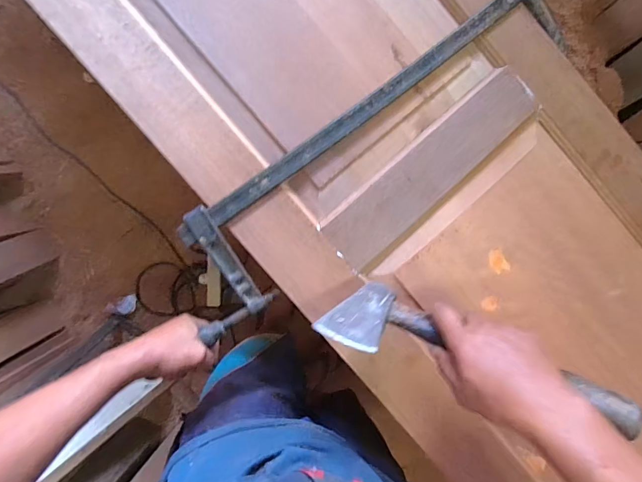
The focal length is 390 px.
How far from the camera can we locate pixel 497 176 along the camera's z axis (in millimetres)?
593

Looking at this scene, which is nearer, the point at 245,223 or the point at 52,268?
the point at 245,223

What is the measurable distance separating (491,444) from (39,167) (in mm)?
1447

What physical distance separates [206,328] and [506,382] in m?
0.387

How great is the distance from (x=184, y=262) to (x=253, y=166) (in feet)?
2.773

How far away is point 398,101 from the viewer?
0.590 meters

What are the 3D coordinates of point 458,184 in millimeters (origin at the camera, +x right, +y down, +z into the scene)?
(217, -89, 589)

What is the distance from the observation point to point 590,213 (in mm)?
608

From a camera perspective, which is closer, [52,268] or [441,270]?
[441,270]

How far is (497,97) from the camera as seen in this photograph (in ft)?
1.970

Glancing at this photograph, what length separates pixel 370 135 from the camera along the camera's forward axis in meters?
0.590

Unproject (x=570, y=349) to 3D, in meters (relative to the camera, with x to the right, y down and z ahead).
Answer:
(0.394, 0.170, 0.585)

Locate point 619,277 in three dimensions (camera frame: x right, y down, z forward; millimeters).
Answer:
(498, 61, 611)

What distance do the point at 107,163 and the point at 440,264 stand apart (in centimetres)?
118.0

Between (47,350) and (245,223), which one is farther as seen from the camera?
(47,350)

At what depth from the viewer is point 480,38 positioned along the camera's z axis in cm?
61.1

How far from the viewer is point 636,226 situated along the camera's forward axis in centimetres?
61.9

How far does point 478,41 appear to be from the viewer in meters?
0.614

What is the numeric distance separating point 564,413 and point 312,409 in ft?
1.751

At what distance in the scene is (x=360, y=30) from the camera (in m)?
0.596

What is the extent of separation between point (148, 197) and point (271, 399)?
3.249 feet
